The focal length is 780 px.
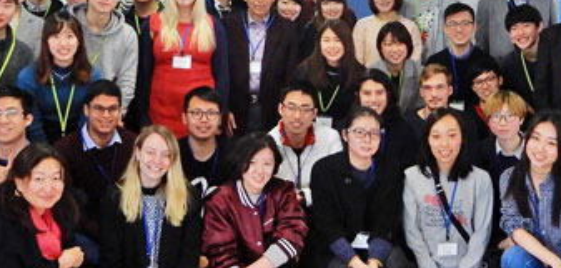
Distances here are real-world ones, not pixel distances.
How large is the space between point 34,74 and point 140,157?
2.72ft

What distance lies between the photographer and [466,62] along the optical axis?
4.08 metres

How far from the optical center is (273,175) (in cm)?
344

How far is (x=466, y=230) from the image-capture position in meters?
3.29

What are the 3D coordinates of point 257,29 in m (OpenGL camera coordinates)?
(-0.12, 0.57, -4.26)

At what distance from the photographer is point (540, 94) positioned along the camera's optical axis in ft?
12.9

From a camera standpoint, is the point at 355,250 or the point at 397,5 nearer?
the point at 355,250

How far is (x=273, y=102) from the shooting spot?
4249 millimetres

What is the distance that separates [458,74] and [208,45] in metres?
1.32

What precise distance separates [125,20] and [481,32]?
6.92 ft

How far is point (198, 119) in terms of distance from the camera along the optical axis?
3533 mm

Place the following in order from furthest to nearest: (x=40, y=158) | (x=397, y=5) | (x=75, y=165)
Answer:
(x=397, y=5) > (x=75, y=165) > (x=40, y=158)

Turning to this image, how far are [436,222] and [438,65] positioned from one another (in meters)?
0.84

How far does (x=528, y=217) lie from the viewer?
3181 mm

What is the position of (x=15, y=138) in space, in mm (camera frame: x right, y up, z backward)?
(-1102, -22, -3357)

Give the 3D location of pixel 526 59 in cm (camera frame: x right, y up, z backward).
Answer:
(134, 41, -413)

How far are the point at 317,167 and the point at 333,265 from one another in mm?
441

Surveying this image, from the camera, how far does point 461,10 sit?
3.99 metres

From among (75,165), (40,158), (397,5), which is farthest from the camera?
(397,5)

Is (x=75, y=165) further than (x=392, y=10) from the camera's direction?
No

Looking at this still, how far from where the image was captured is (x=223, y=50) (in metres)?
4.03

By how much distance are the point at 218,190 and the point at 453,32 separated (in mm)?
1538
